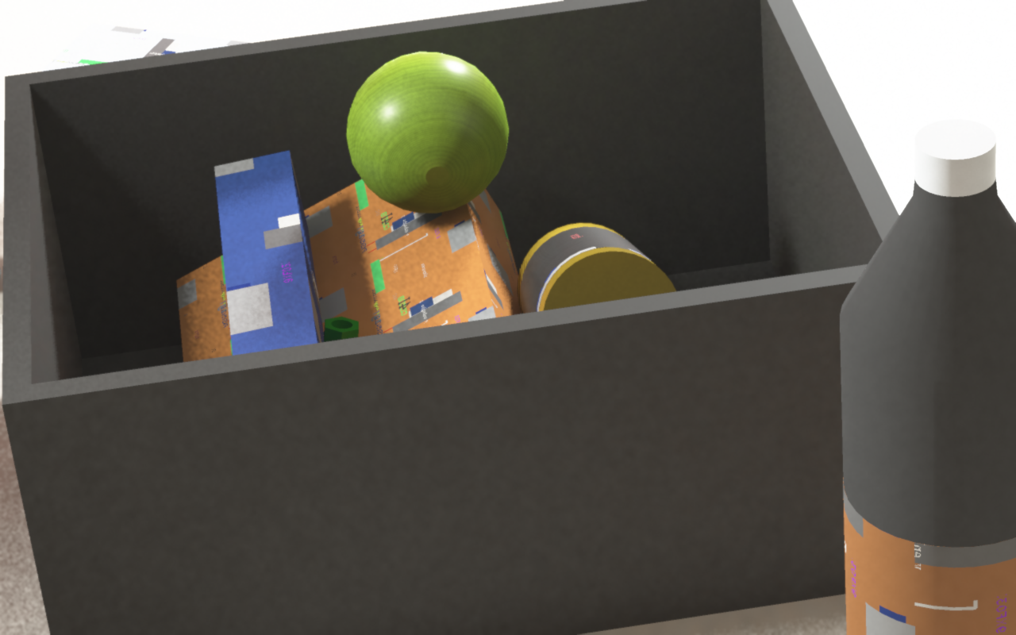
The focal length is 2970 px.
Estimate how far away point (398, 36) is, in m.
1.510
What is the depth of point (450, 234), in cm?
144.5
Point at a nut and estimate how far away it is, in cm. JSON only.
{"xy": [340, 329], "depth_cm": 140.0}
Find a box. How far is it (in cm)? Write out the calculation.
Location: (267, 255)
Opposite edges: (223, 258), (311, 245)
Size in pixels = √((311 − 223)² + (258 − 245)²) = 89 px
Physical size ≈ 4.4 cm
Distance from the camera = focal length × physical size ÷ size in pixels = 2970 × 4.4 ÷ 89 = 146.8 cm
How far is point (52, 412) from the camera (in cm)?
125.9
